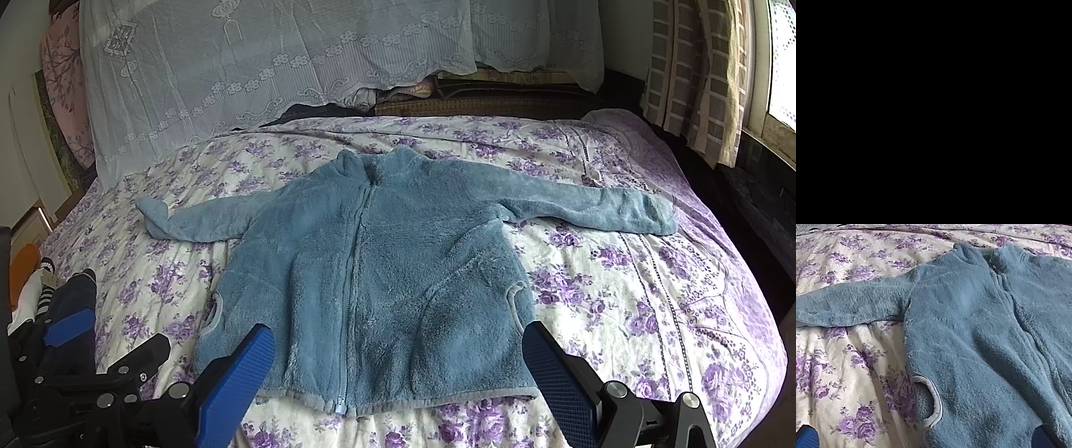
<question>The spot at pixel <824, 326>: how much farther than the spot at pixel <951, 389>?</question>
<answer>115mm</answer>
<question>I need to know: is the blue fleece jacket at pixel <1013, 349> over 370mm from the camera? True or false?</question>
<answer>False</answer>
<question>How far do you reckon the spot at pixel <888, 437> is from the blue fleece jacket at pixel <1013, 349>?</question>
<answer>168mm</answer>
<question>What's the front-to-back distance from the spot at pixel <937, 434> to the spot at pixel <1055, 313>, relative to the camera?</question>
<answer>147mm</answer>
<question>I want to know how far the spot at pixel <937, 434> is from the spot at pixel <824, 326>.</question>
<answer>238mm</answer>
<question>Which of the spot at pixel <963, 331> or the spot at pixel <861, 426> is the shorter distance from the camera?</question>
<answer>The spot at pixel <861, 426></answer>
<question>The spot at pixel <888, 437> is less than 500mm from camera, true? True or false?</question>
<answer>True</answer>
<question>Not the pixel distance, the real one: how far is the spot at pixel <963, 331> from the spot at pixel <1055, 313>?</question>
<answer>138mm</answer>
